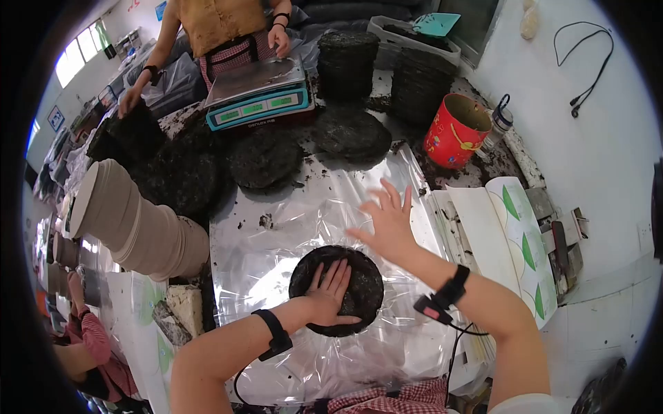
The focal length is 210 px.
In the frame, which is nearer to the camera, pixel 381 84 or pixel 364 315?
pixel 364 315

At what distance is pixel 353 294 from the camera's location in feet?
1.38

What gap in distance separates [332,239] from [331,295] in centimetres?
11.3

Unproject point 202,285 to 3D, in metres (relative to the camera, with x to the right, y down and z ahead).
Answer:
(-0.383, 0.200, 0.440)

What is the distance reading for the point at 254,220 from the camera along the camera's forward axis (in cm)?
51.5

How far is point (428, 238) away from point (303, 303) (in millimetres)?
348

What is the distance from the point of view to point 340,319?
1.221ft

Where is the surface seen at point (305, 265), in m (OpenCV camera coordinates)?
(-0.076, 0.102, 0.376)

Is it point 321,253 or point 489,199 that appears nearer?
point 321,253

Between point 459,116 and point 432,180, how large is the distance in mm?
275

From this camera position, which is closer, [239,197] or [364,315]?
[364,315]

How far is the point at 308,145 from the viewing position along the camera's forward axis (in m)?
0.63

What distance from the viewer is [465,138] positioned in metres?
0.48

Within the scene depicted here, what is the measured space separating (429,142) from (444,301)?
492 mm

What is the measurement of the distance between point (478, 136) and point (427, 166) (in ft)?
0.63

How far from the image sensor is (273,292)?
45.6 cm

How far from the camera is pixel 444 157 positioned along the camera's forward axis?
580 mm

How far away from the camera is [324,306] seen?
354mm

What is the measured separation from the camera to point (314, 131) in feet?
1.93

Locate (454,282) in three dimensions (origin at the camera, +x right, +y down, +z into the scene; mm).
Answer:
(155, 104, 263)

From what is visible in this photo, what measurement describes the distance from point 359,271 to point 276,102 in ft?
1.73

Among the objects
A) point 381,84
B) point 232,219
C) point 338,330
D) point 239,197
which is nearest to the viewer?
point 338,330

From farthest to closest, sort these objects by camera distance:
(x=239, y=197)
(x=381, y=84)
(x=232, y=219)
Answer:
(x=381, y=84) → (x=239, y=197) → (x=232, y=219)
